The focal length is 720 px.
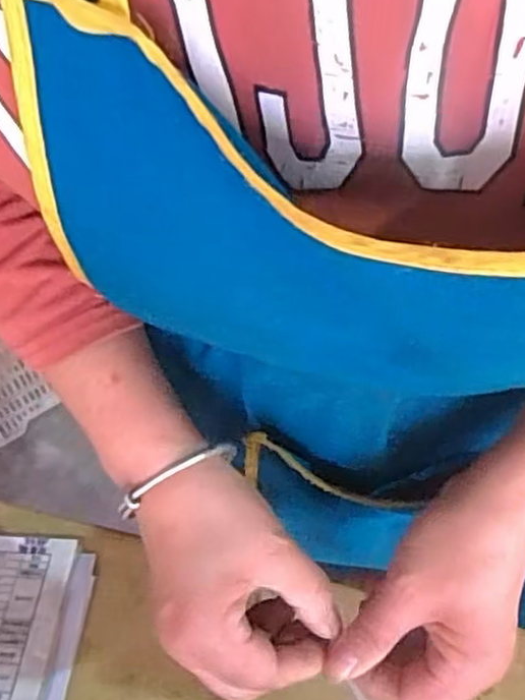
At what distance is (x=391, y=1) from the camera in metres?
0.16

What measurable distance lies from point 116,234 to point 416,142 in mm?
103

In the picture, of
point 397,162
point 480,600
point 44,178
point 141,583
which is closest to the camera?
point 397,162

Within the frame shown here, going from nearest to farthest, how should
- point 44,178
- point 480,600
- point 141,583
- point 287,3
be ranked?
point 287,3 → point 44,178 → point 480,600 → point 141,583

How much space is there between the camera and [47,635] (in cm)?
50.0

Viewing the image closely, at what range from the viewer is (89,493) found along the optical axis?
140.5 centimetres

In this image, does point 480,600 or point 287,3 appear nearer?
point 287,3

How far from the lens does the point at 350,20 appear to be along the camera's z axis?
6.54 inches

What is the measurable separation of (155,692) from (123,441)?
0.24 metres

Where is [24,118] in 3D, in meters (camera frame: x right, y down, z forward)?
(-0.064, -0.062, 0.209)

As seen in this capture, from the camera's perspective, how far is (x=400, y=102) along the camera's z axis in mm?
183

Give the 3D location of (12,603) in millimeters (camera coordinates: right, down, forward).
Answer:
(-180, 185, 516)

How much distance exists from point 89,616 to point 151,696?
0.08 meters

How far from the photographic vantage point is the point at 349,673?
0.33 metres

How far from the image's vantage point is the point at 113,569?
534mm

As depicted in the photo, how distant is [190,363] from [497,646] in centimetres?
20.8

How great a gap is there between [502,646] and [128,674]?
282 millimetres

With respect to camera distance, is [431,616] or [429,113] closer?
[429,113]

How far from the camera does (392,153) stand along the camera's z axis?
19.3 cm

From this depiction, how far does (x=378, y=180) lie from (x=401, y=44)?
39mm

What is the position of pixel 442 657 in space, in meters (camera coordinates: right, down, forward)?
(0.083, 0.142, 0.311)

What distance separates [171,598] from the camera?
1.025ft
